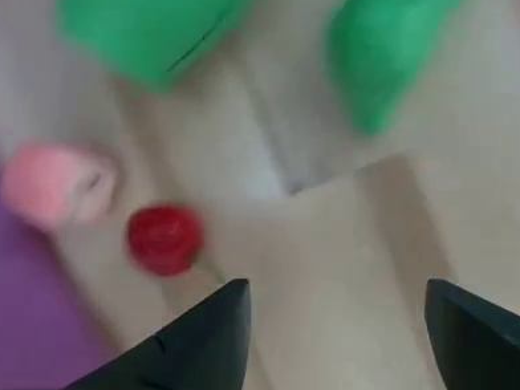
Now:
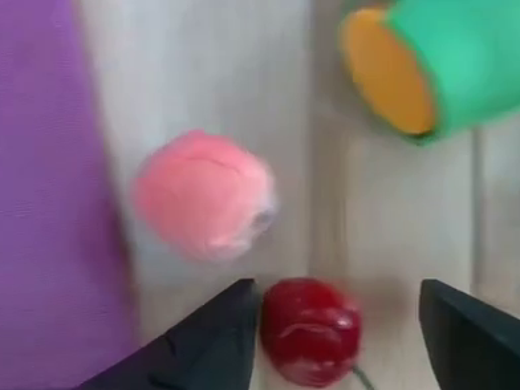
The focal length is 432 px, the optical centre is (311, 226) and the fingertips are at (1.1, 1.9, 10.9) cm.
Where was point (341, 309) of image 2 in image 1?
[173, 224]
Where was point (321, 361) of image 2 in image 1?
[163, 256]
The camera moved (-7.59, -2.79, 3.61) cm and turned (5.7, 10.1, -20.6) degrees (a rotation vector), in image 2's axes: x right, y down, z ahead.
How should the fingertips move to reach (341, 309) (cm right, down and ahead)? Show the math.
Same point in image 1: (173, 224)
Lens distortion: small
Without the rotation = (173, 224) rotated by (-5.7, -10.1, 20.6) degrees = (88, 201)
Shift in x = 88 − 341 = -253 px
Pixels from centre = 88 − 311 = -223 px
Depth = (focal length × move right − pixels from centre × move ahead) ÷ shift = (432 × (-7.59) − (-223) × 3.61) ÷ (-253) = (-3278.88 − (-805.03)) ÷ (-253) = -2473.85 ÷ (-253) = 9.8 cm
Right of the camera = (x − centre x) × depth ÷ focal length = (341 − 311) × 9.8 ÷ 432 = 0.7 cm
Down from the camera = (y − centre y) × depth ÷ focal length = (309 − 226) × 9.8 ÷ 432 = 1.9 cm
From the fingertips = (right, down, depth) − fingertips = (0.7, 1.9, 9.8) − (1.1, 1.9, 10.9) = (-0.4, 0.0, -1.1) cm
Would closing now pinch that exact spot? yes
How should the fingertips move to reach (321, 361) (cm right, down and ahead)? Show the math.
Same point in image 1: (163, 256)
Lens distortion: small
Without the rotation = (163, 256) rotated by (-5.7, -10.1, 20.6) degrees = (63, 230)
Shift in x = 63 − 321 = -258 px
Pixels from centre = 63 − 311 = -248 px
Depth = (focal length × move right − pixels from centre × move ahead) ÷ shift = (432 × (-7.59) − (-248) × 3.61) ÷ (-258) = (-3278.88 − (-895.28)) ÷ (-258) = -2383.6 ÷ (-258) = 9.2 cm
Right of the camera = (x − centre x) × depth ÷ focal length = (321 − 311) × 9.2 ÷ 432 = 0.2 cm
Down from the camera = (y − centre y) × depth ÷ focal length = (361 − 226) × 9.2 ÷ 432 = 2.9 cm
From the fingertips = (right, down, depth) − fingertips = (0.2, 2.9, 9.2) − (1.1, 1.9, 10.9) = (-0.9, 1.0, -1.7) cm
Would closing now pinch that exact spot? yes
